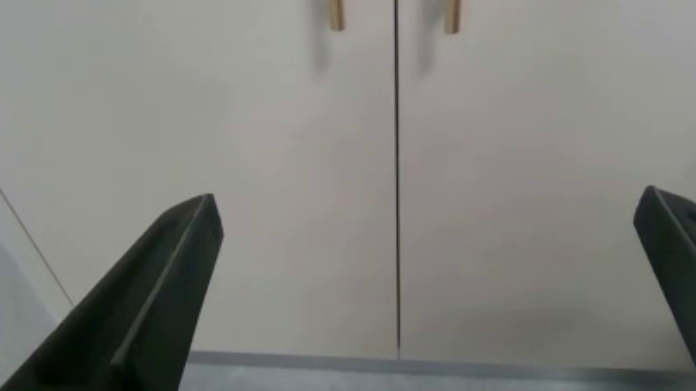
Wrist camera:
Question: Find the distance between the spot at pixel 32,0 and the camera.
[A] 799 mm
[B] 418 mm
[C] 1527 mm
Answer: B

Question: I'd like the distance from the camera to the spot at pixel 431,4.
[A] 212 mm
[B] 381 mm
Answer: B

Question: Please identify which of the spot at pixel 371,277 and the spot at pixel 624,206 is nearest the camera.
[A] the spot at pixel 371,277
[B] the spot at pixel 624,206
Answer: B

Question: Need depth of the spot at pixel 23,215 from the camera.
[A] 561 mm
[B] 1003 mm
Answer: A

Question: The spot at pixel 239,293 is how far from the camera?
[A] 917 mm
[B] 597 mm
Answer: B

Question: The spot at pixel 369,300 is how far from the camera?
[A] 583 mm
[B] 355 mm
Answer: A

